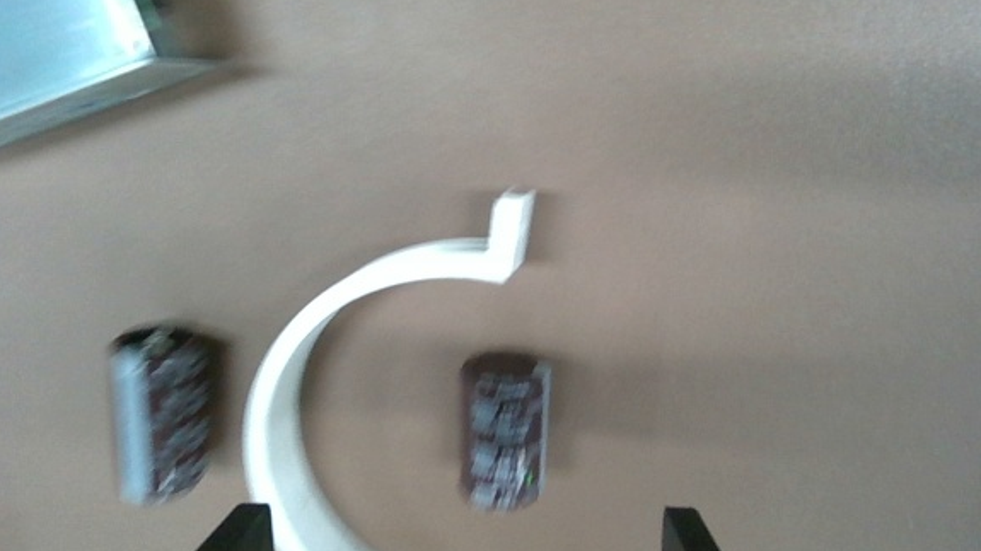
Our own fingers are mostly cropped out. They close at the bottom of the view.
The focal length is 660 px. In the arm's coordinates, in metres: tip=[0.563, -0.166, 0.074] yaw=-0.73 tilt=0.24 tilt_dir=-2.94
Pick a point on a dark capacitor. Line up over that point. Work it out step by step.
Dark capacitor: at (507, 430)
Where the gripper would land: (504, 427)
Offset right in the image ≈ 0.001 m
Offset up in the image ≈ -0.001 m
Image right, in the arm's axes = (cos(yaw), sin(yaw)) = (cos(-0.73), sin(-0.73)) = (0.745, -0.667)
Image up, in the arm's axes = (-sin(yaw), cos(yaw)) = (0.667, 0.745)
Move = offset right * image right + offset up * image up = 0.001 * (0.745, -0.667) + (-0.001) * (0.667, 0.745) = (0.000, -0.001) m
New position = tip + move = (0.563, -0.166) + (0.000, -0.001) = (0.563, -0.167) m
Distance to move = sqrt(0.000^2 + (-0.001)^2) = 0.001 m
Lined up to begin with (within 0.02 m)? 0.001 < 0.02, so yes
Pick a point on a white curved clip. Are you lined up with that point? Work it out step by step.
White curved clip: at (278, 444)
Where the gripper would land: (504, 427)
Offset right in the image ≈ -0.087 m
Offset up in the image ≈ -0.016 m
Image right, in the arm's axes = (cos(yaw), sin(yaw)) = (cos(-0.73), sin(-0.73)) = (0.745, -0.667)
Image up, in the arm's axes = (-sin(yaw), cos(yaw)) = (0.667, 0.745)
Move = offset right * image right + offset up * image up = -0.087 * (0.745, -0.667) + (-0.016) * (0.667, 0.745) = (-0.075, 0.046) m
New position = tip + move = (0.563, -0.166) + (-0.075, 0.046) = (0.488, -0.120) m
Distance to move = sqrt((-0.075)^2 + 0.046^2) = 0.088 m
Lined up (within 0.02 m)? 0.088 >= 0.02, so no
